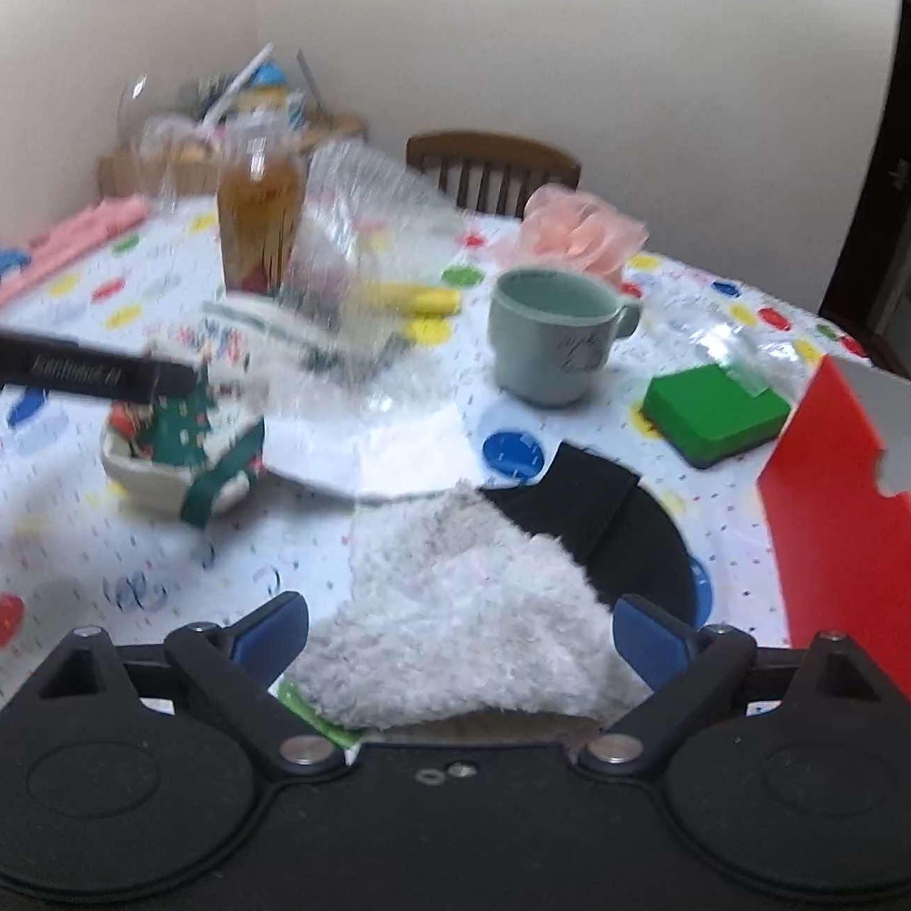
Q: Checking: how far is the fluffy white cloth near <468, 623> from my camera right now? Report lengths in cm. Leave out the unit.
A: 18.5
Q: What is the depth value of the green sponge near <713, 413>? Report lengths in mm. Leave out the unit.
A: 322
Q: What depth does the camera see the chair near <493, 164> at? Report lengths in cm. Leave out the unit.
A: 111.8
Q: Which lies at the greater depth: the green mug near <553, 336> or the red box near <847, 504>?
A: green mug
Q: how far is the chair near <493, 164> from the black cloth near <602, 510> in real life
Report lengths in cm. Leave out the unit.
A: 116.5
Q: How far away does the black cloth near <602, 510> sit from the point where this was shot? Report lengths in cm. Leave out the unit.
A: 25.4
